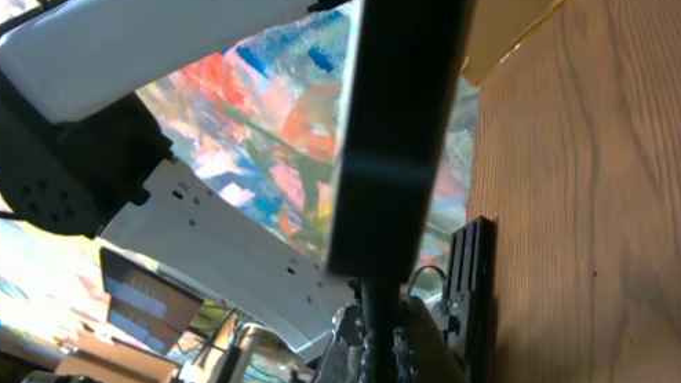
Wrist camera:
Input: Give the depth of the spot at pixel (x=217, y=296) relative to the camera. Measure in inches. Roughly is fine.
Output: Close to 14 in.
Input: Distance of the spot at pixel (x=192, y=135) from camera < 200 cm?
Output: Yes.
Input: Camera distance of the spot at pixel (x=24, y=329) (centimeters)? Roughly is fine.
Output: Close to 315 cm.
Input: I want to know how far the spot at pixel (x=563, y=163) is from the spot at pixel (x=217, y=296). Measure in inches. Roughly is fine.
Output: About 15 in.
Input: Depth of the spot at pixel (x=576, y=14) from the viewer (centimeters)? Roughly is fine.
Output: It's roughly 59 cm from the lens.
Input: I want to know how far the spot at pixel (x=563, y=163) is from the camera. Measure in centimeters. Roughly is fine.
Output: About 47 cm from the camera.
